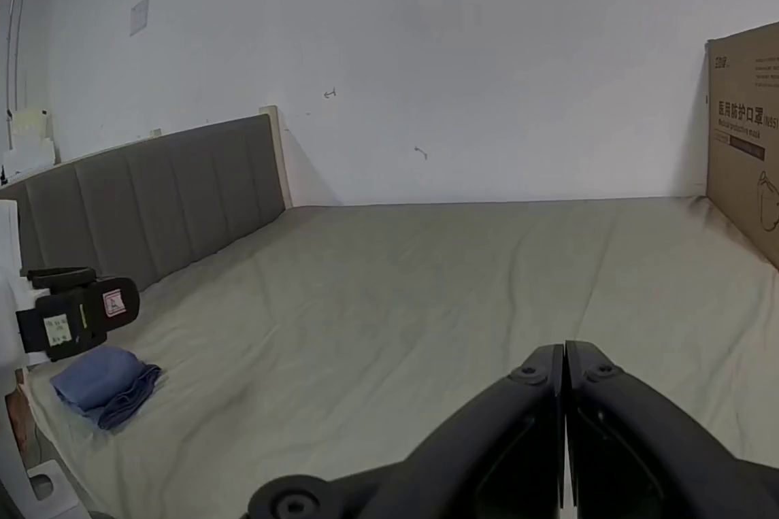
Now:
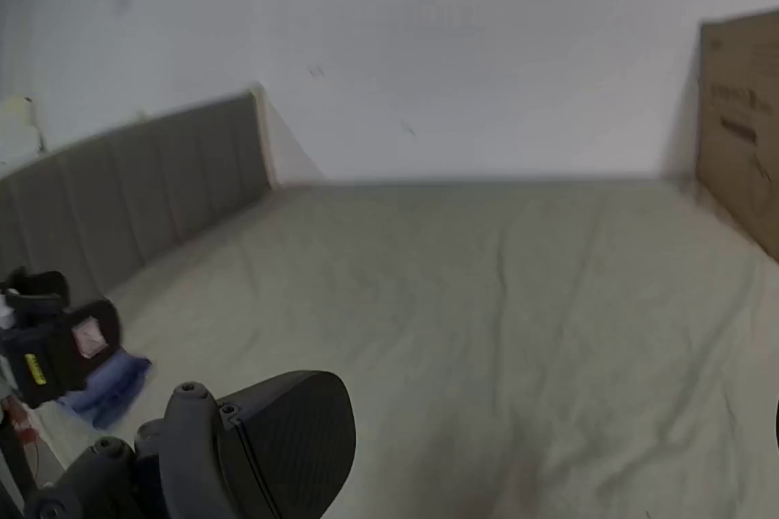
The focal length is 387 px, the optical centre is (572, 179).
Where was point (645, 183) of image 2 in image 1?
[656, 204]
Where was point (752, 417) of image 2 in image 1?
[762, 434]
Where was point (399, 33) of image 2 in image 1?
[411, 59]
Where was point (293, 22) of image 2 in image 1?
[307, 47]
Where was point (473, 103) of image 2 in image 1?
[484, 127]
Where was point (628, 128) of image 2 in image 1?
[638, 149]
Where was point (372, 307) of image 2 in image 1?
[382, 326]
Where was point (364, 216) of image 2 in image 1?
[376, 238]
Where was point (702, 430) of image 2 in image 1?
hidden
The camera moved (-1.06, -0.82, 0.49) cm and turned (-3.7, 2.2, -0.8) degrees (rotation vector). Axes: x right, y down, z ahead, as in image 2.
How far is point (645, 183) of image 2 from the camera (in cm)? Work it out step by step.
Same point in image 1: (656, 204)
Lens distortion: small
With the camera's turn undone = (656, 204) rotated by (3.7, -2.2, 0.8) degrees = (640, 180)
Disparity in x = 640 - 645 = -5 px, too small to triangulate
Depth by eye: about 104.4 cm
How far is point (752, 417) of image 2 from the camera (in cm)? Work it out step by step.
Same point in image 1: (762, 434)
Lens distortion: too large to triangulate
Depth by eye: about 34.9 cm
